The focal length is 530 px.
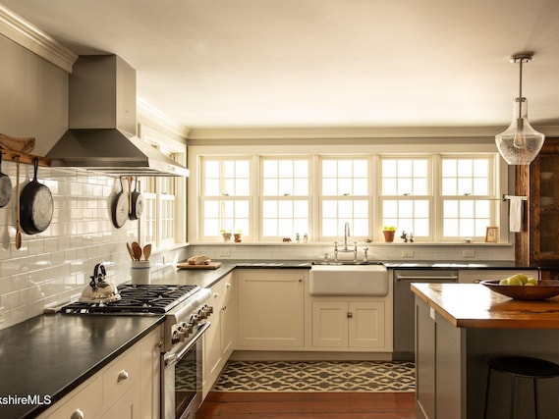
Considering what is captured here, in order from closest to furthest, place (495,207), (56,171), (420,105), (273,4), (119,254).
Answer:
(273,4)
(56,171)
(119,254)
(420,105)
(495,207)

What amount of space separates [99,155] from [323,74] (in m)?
1.59

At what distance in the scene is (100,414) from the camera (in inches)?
80.3

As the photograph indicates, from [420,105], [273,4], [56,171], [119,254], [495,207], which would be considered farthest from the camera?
[495,207]

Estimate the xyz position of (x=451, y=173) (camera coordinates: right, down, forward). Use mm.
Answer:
(2007, -424, 6095)

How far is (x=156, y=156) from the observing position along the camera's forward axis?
3328 mm

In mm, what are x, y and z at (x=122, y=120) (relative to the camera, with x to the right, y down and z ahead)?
(-988, -562, 3329)

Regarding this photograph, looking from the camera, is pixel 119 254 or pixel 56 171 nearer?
pixel 56 171

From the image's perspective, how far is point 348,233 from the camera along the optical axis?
588 cm

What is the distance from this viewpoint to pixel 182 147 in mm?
5763

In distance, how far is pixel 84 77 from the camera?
3.27 m

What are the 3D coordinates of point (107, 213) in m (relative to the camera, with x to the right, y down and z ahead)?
(-1.22, 0.03, 3.75)

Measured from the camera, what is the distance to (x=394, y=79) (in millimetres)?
3784

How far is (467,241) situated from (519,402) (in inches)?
126

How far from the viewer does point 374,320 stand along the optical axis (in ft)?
17.3

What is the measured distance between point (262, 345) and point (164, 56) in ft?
10.5

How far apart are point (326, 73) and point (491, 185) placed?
3.31m

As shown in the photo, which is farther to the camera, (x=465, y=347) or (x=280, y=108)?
(x=280, y=108)

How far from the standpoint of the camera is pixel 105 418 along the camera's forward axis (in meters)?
2.09

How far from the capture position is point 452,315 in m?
2.58

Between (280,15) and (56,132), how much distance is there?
4.95ft

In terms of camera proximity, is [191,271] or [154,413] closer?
[154,413]

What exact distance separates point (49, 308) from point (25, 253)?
38cm
